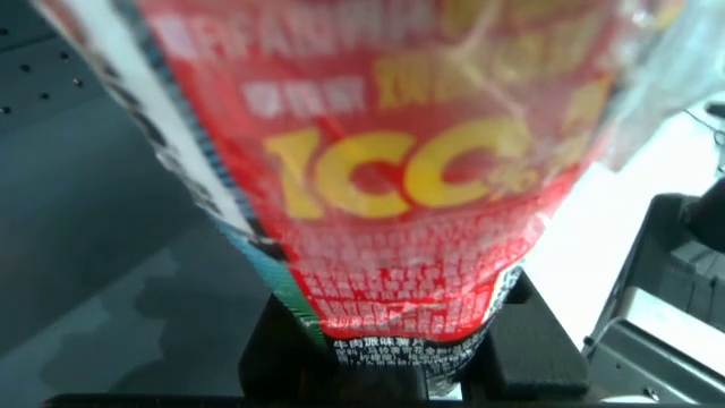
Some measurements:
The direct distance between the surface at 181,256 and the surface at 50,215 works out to 91 millimeters.
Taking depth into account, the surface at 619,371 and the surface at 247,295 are 347 millimeters apart.
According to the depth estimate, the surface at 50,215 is 245 millimeters from the camera.
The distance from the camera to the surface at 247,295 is 243 millimeters.
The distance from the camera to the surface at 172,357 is 215 millimeters.
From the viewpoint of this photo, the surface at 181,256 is 248 millimeters away.
